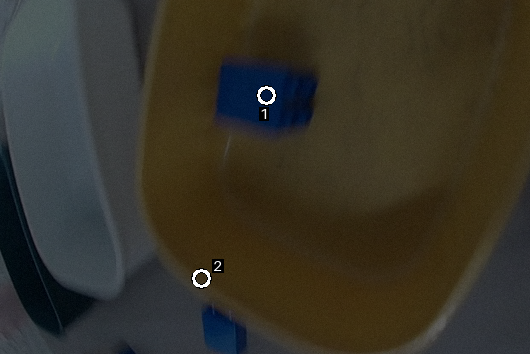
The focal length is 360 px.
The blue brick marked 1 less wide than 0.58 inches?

nope

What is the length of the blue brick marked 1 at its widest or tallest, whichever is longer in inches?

~1.9 inches

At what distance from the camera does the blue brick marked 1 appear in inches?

~6.4 inches

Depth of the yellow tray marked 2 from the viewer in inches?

~7.0 inches

